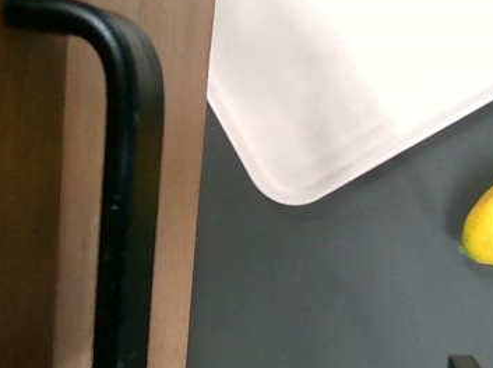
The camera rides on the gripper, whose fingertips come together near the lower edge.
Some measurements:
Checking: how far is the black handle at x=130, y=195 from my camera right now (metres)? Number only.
0.107
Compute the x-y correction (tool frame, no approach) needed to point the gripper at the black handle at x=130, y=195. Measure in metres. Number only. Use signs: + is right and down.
[-0.028, -0.056]
